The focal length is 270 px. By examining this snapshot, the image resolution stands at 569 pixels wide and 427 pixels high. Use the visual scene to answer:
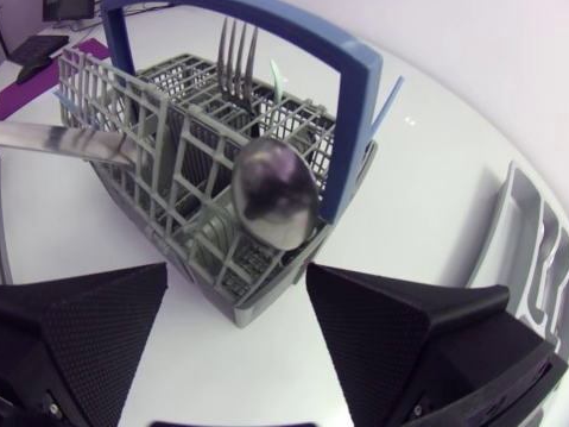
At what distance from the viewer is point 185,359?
7.76 inches

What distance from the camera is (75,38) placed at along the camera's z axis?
0.547m

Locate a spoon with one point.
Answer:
(274, 195)

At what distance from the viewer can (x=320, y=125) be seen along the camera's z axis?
0.195 m

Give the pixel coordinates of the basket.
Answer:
[169, 167]

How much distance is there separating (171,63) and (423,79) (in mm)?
569

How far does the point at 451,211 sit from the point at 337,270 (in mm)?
316

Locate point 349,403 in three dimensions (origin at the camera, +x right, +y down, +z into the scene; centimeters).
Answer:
(2.5, 6.4, 7.3)

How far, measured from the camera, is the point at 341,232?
0.283 meters

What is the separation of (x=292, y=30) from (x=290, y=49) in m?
0.507

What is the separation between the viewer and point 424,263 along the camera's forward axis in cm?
27.6

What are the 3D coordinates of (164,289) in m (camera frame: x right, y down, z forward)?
(-0.047, 0.031, 0.097)

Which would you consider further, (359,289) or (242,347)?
(242,347)

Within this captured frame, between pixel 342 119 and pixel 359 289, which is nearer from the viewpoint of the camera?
pixel 359 289

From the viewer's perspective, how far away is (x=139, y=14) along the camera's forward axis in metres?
0.642

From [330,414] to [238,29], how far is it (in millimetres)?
755

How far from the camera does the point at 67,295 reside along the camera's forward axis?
42 mm

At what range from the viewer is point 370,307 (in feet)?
0.224

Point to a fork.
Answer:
[240,52]

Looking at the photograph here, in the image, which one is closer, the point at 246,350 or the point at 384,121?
the point at 246,350
